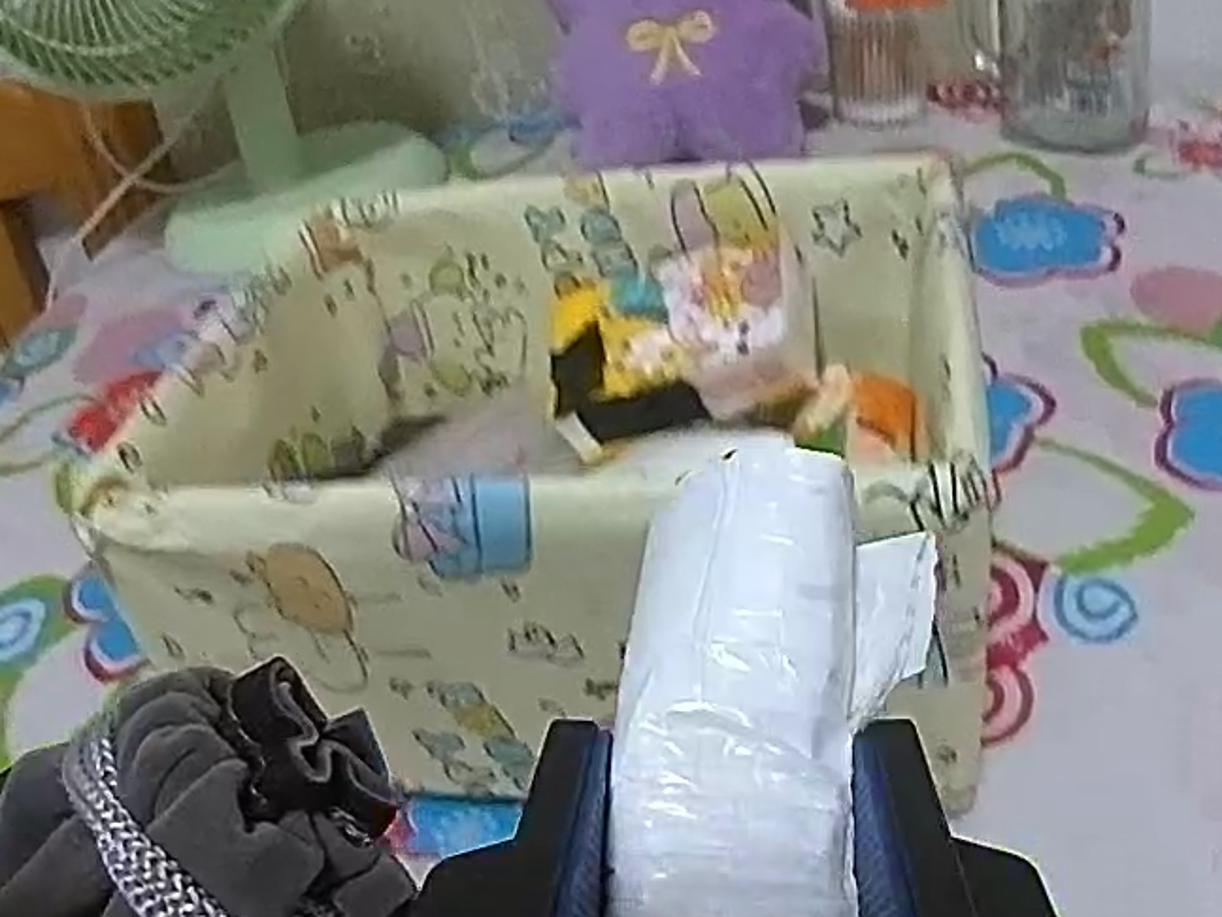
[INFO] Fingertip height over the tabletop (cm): 11
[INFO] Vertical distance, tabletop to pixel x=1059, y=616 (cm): 0
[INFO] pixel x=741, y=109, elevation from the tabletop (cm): 3
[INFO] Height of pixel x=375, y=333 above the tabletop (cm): 6
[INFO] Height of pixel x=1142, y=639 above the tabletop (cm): 0
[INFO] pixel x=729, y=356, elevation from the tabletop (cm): 7
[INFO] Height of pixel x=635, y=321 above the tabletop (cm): 7
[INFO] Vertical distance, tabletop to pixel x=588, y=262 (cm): 7
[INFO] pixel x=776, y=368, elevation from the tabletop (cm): 7
